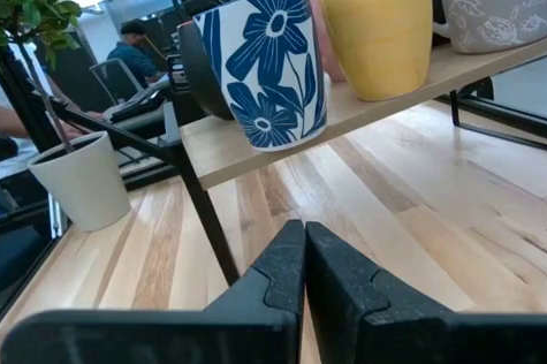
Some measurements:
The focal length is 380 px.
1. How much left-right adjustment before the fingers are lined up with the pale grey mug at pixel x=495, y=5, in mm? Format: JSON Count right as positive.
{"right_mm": 193}
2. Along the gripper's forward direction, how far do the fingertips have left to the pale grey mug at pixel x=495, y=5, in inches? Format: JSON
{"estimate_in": 10.7}
